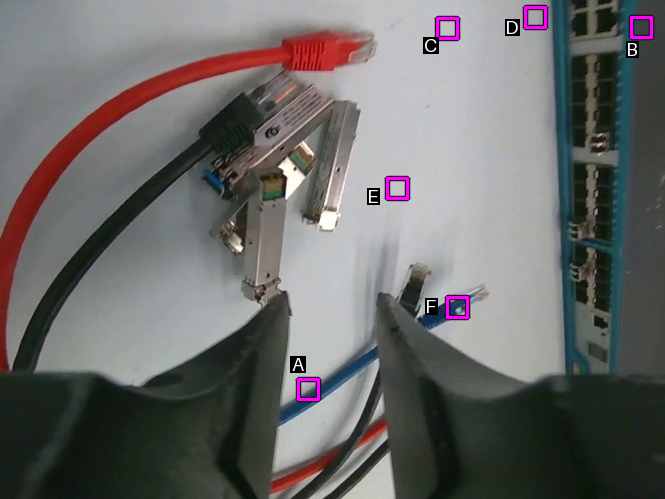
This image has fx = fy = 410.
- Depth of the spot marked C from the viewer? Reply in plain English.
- The spot marked C is at a depth of 200mm.
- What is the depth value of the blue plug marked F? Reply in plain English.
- Measured from the camera, the blue plug marked F is 231mm away.
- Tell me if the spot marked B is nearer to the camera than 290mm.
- yes
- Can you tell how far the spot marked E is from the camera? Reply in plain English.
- Seen from the camera, the spot marked E lies at a depth of 214mm.
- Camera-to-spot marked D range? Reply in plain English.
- Judging by eye, the spot marked D is 229mm from the camera.
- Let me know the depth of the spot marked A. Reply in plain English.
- The spot marked A is at a depth of 221mm.
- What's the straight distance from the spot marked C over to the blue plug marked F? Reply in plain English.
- From the spot marked C to the blue plug marked F it is 146mm.
